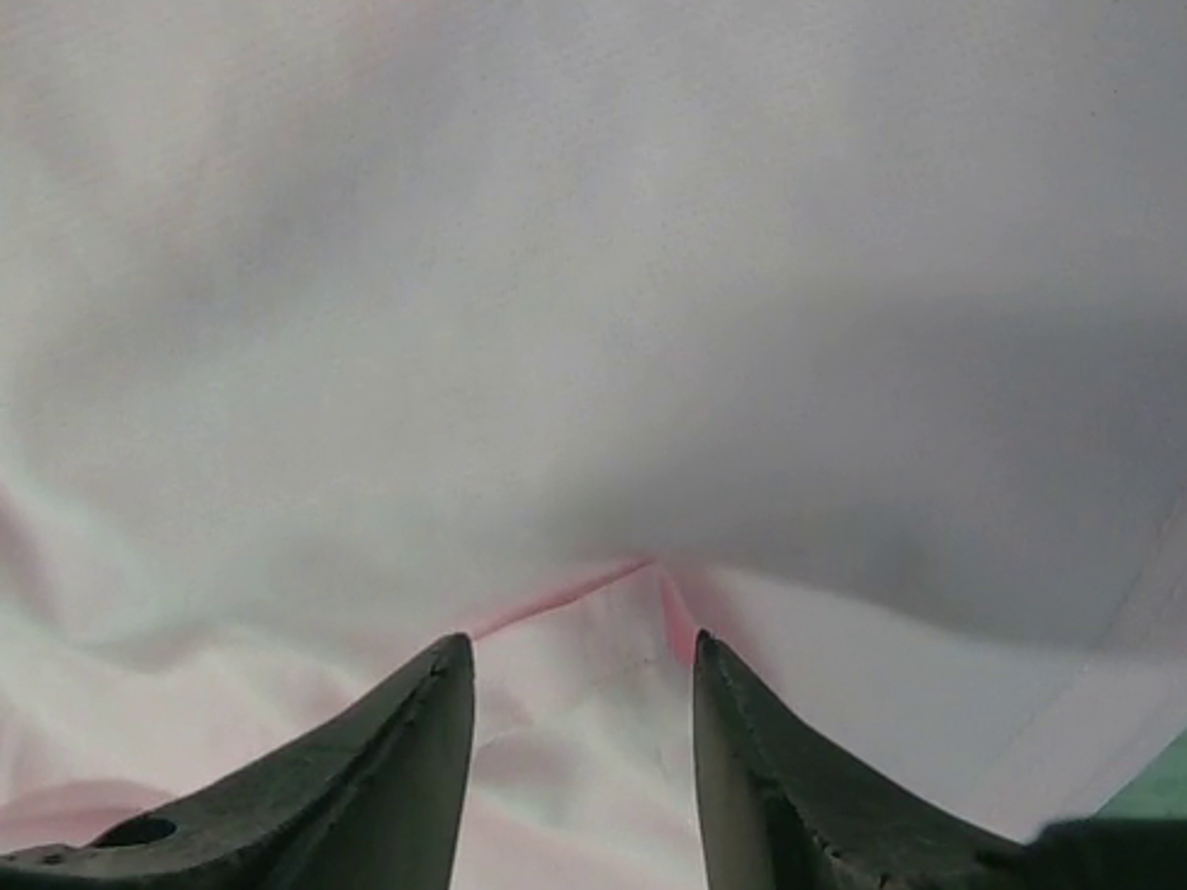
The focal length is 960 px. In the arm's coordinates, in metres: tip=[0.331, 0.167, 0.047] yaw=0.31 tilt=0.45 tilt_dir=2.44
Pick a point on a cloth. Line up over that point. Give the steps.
Cloth: at (893, 327)
Going straight down, the gripper lands at: (621, 576)
Error right in the image ≈ 0.041 m
Error up in the image ≈ 0.047 m
Image right, in the arm's axes = (cos(yaw), sin(yaw)) = (cos(0.31), sin(0.31)) = (0.952, 0.305)
Image up, in the arm's axes = (-sin(yaw), cos(yaw)) = (-0.305, 0.952)
Move = error right * image right + error up * image up = 0.041 * (0.952, 0.305) + 0.047 * (-0.305, 0.952) = (0.025, 0.057) m
Target = tip + move = (0.331, 0.167) + (0.025, 0.057) = (0.356, 0.224) m
Length of the move = sqrt(0.025^2 + 0.057^2) = 0.062 m
Lined up before the move (within 0.02 m)? 0.062 >= 0.02, so no
